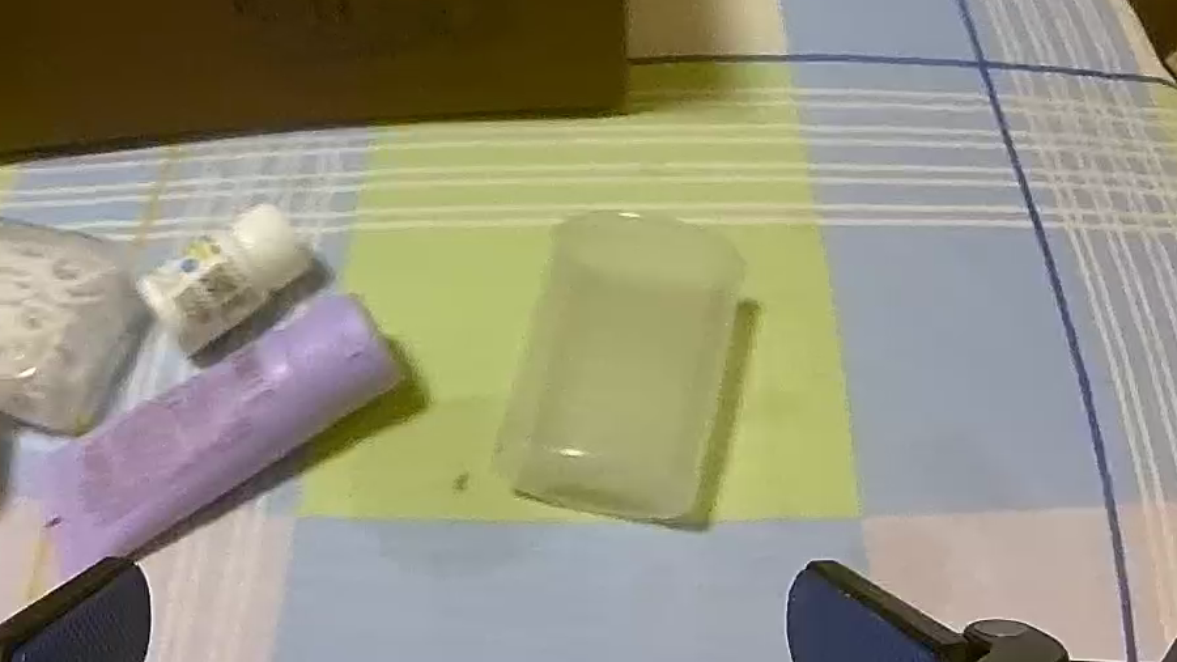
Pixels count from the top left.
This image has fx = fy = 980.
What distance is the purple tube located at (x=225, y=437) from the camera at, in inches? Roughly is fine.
10 inches
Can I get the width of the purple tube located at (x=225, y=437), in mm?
38 millimetres
